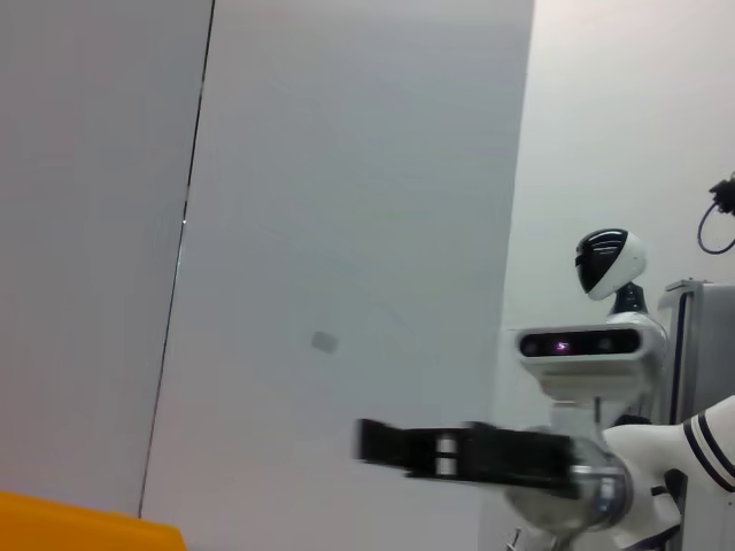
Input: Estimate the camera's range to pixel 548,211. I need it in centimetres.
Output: 271.2 cm
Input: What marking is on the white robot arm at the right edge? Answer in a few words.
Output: Two black stripes
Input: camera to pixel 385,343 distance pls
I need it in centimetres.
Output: 81.6 cm
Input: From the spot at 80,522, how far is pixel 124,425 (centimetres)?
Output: 29.6 cm
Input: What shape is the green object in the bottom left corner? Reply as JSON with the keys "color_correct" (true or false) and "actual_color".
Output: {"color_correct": false, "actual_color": "orange"}
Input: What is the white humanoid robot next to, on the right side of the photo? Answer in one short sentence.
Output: The robot is next to a tall grey cabinet-like object.
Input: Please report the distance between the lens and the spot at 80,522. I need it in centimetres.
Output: 51.2 cm
